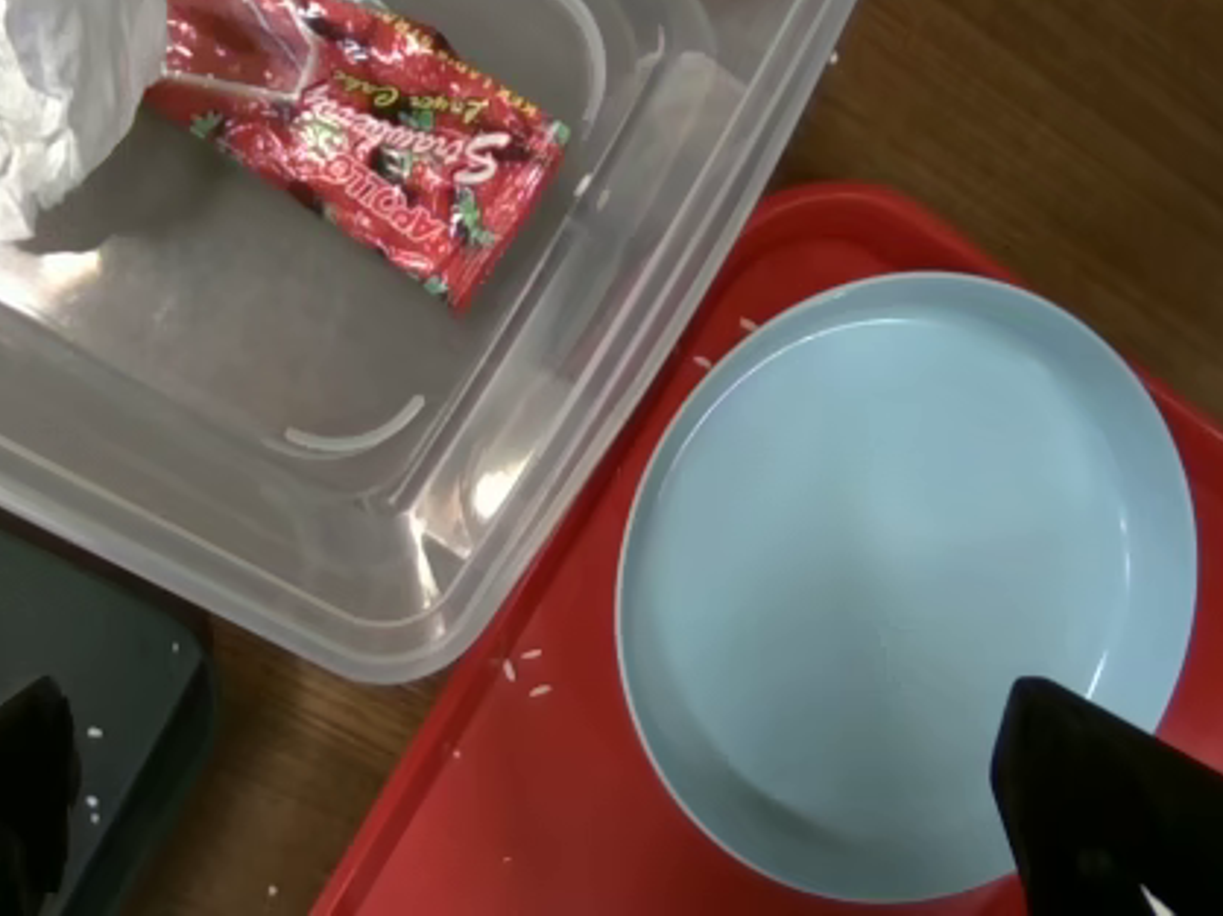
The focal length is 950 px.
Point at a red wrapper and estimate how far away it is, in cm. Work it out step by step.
Location: (323, 86)
Edge pixels: (289, 187), (401, 19)
Size in the image = sqrt((401 - 289)^2 + (187 - 19)^2) = 202 px
Physical size: about 5.0 cm
Depth = focal length * physical size / size in the image = 950 * 5.0 / 202 = 23.5 cm
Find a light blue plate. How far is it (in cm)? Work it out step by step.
Location: (914, 539)
Edge pixels: (680, 801), (1118, 363)
Size in the image = sqrt((1118 - 680)^2 + (801 - 363)^2) = 619 px
Physical size: about 18.4 cm
Depth = focal length * physical size / size in the image = 950 * 18.4 / 619 = 28.2 cm
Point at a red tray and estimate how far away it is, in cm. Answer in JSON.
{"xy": [525, 823], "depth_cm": 27.7}
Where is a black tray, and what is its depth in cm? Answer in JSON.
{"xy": [62, 621], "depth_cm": 25.2}
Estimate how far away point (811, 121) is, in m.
0.284
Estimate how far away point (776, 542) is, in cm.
28.6
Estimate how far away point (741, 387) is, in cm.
28.1
